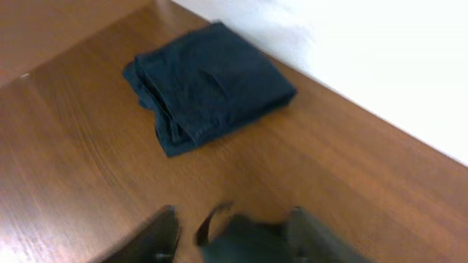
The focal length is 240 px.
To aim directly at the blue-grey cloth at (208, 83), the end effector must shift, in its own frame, down.
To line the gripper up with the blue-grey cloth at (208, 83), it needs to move 1.9 inches to the left.
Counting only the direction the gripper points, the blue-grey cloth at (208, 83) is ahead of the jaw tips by 15.1 inches.
